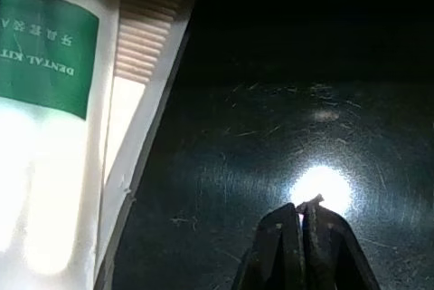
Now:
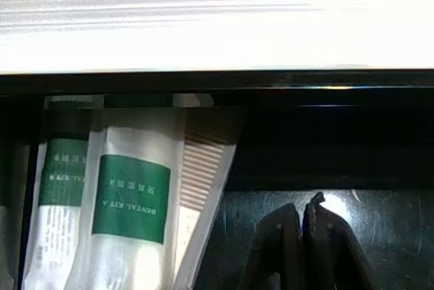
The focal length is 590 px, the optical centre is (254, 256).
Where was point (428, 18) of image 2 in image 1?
out of view
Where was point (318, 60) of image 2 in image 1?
out of view
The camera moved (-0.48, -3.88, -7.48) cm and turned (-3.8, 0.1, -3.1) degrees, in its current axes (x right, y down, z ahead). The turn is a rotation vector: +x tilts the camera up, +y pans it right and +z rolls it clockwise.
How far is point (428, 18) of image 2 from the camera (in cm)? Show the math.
Same point in image 1: out of view, so can't triangulate
Depth ≈ 18.5 cm
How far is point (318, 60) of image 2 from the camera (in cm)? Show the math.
Same point in image 1: out of view, so can't triangulate
Depth ≈ 18.2 cm
